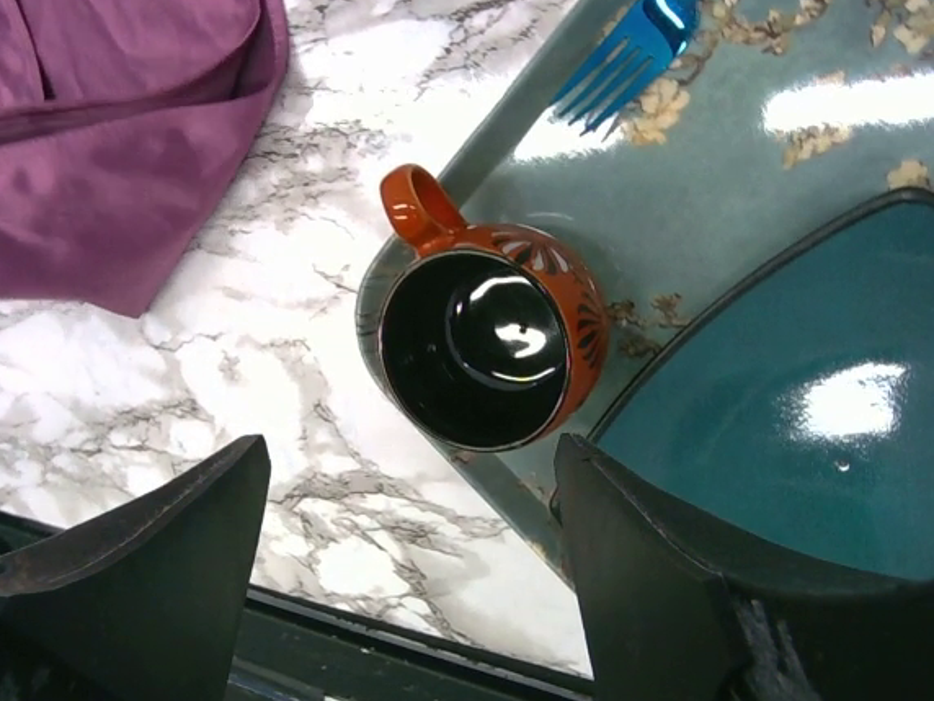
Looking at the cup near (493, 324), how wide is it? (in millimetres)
It's about 78mm across.
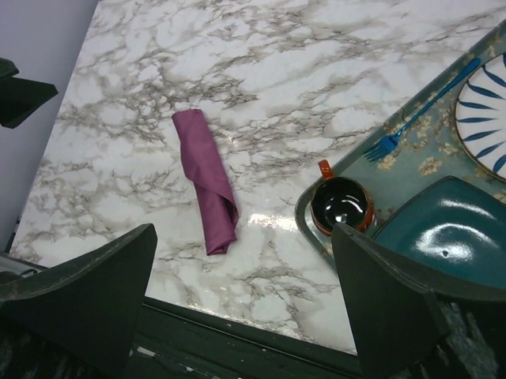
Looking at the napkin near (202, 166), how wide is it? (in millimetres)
It's about 54mm across.
